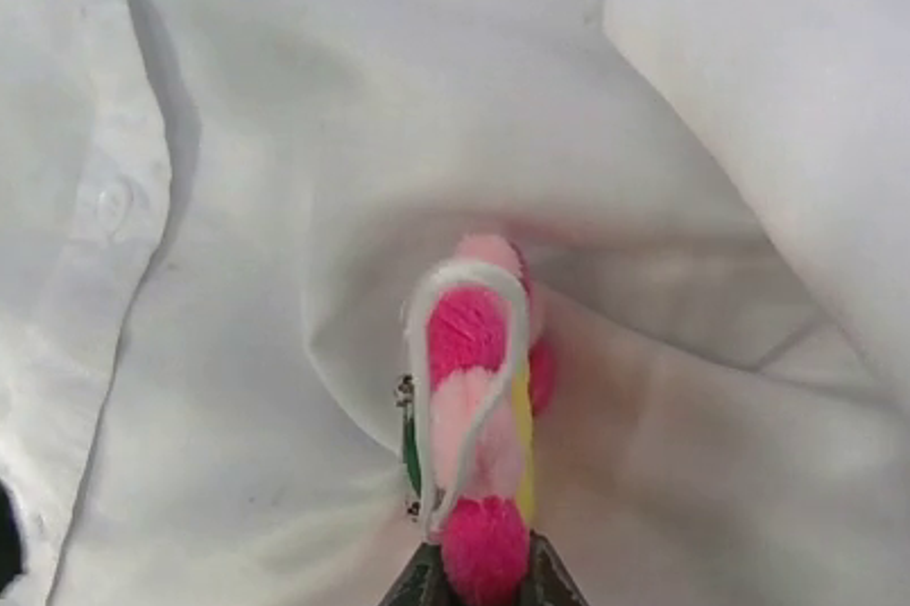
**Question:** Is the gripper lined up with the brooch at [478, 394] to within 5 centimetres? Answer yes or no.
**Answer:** yes

